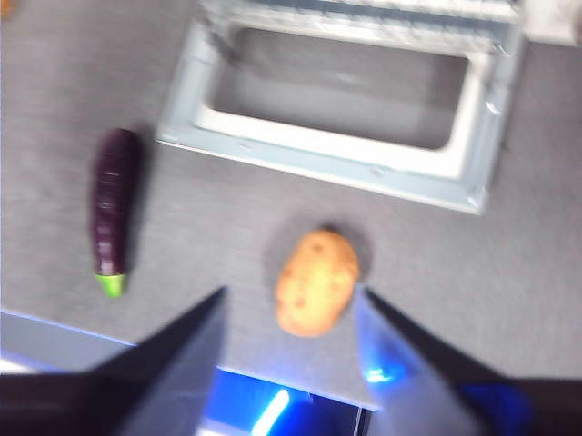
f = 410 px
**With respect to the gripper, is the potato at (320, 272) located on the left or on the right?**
right

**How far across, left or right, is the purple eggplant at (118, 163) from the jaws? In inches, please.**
left by 6.9 inches

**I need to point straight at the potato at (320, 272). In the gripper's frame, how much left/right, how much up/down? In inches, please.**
right by 0.8 inches, down by 3.8 inches

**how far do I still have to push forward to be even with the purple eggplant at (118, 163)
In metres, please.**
approx. 0.278 metres

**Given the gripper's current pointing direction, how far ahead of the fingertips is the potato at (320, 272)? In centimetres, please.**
approx. 19.0 centimetres

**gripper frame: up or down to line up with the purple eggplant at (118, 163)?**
down

